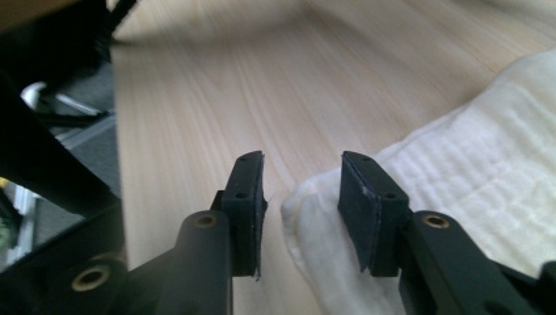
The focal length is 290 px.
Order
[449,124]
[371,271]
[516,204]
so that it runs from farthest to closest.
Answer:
[449,124]
[516,204]
[371,271]

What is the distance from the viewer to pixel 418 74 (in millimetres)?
139

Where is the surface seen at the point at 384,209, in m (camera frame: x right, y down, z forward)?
(0.026, 0.012, 0.068)

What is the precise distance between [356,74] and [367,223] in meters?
0.099

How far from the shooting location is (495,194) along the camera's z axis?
0.344 ft

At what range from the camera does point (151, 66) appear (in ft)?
0.668

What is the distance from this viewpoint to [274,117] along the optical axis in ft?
0.492

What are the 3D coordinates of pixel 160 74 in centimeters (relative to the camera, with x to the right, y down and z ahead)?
(-8.1, -5.7, 19.6)

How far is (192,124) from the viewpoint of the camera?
0.164m

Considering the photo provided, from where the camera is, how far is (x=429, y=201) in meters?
0.110

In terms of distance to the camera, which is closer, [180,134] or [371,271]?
[371,271]

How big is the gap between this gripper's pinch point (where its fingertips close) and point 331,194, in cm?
1.7

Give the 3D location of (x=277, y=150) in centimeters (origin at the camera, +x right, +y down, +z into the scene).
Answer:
(0.0, -0.3, 14.0)

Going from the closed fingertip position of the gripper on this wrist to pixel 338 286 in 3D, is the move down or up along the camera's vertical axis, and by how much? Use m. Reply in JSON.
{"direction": "down", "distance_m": 0.040}

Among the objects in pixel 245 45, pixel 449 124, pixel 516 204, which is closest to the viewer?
pixel 516 204

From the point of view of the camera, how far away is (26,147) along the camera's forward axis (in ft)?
0.914

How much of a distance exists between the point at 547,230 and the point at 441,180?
35 mm

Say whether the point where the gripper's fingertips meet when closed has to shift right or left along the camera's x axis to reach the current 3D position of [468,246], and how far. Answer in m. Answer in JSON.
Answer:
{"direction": "right", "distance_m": 0.030}

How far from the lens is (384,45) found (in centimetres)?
15.4

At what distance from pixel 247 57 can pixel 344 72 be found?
64mm

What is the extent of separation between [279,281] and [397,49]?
129mm

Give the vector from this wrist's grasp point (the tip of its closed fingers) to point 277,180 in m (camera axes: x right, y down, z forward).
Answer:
(-0.009, 0.004, 0.019)

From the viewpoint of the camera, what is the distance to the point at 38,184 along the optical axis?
314 mm

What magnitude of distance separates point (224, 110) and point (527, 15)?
0.159 metres

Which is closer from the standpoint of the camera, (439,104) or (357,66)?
(439,104)

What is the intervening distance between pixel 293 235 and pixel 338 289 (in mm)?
27

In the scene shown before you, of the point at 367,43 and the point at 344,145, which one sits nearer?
the point at 344,145
